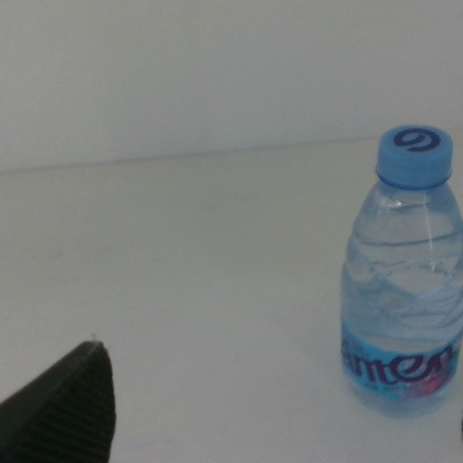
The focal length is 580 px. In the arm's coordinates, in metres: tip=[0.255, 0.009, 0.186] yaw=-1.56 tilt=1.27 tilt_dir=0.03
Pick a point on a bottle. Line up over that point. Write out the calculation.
Bottle: at (405, 270)
Where the gripper would land: below the picture
Gap right in the picture: about 0.056 m
Gap up in the picture: about 0.132 m
Picture right, in the arm's axes = (cos(yaw), sin(yaw)) = (cos(-1.56), sin(-1.56)) = (0.011, -1.000)
Picture up, in the arm's axes = (-sin(yaw), cos(yaw)) = (1.000, 0.011)
Move = gap right * picture right + gap up * picture up = 0.056 * (0.011, -1.000) + 0.132 * (1.000, 0.011) = (0.133, -0.055) m
Target = tip + move = (0.255, 0.009) + (0.133, -0.055) = (0.388, -0.046) m
Distance to move = sqrt(0.133^2 + (-0.055)^2) = 0.144 m
Lined up before moving (within 0.02 m)? 0.144 >= 0.02, so no
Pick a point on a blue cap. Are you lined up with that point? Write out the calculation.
Blue cap: at (414, 167)
Where the gripper would land: below the picture
Gap right in the picture: about 0.056 m
Gap up in the picture: about 0.136 m
Picture right, in the arm's axes = (cos(yaw), sin(yaw)) = (cos(-1.56), sin(-1.56)) = (0.011, -1.000)
Picture up, in the arm's axes = (-sin(yaw), cos(yaw)) = (1.000, 0.011)
Move = gap right * picture right + gap up * picture up = 0.056 * (0.011, -1.000) + 0.136 * (1.000, 0.011) = (0.137, -0.055) m
Target = tip + move = (0.255, 0.009) + (0.137, -0.055) = (0.392, -0.046) m
Distance to move = sqrt(0.137^2 + (-0.055)^2) = 0.148 m
Lined up (within 0.02 m)? 0.148 >= 0.02, so no
